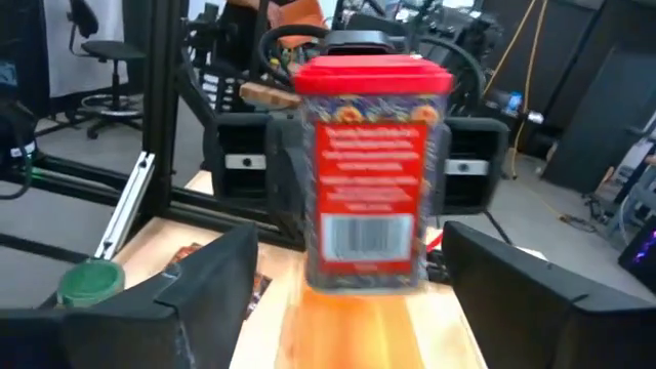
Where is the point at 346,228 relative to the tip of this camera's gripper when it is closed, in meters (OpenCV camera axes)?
(-0.004, -0.003, 0.003)

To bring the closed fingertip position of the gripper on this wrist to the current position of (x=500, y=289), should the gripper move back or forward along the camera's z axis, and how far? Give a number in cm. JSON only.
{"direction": "back", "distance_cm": 3.0}

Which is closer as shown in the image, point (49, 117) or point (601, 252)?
point (49, 117)

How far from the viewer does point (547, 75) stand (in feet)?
13.750

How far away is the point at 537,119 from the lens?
13.637 feet

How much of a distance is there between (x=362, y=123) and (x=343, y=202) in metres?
0.026

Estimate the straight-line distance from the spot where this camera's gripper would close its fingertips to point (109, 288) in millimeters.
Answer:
248

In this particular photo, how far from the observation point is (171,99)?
45.3cm

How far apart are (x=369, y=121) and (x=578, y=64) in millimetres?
5232

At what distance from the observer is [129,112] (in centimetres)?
274.2

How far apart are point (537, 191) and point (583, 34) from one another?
1964 mm

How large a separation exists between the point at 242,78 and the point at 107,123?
1.778 meters

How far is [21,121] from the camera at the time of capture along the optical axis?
0.491 metres

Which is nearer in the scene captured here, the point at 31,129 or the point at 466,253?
the point at 466,253

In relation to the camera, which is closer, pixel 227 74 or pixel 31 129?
pixel 31 129

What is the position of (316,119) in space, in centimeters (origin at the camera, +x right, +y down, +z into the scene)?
(-0.3, -1.8, 9.8)

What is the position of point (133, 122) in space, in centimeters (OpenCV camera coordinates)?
(-158.5, -48.6, 272.9)

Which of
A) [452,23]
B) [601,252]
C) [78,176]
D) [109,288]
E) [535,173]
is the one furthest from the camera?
[535,173]

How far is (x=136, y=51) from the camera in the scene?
102.66 inches

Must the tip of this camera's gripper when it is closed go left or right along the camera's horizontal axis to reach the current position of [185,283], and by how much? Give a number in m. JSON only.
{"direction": "left", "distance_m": 0.039}

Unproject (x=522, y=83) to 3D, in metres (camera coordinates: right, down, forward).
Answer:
(2.504, -1.255, 4.242)

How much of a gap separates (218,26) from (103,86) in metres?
1.905

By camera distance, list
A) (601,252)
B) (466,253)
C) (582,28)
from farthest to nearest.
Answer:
(582,28) > (601,252) > (466,253)

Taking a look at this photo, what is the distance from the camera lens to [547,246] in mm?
2736

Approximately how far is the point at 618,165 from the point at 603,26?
1.644 meters

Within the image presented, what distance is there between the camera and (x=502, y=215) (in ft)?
10.174

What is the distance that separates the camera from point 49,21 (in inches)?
89.30
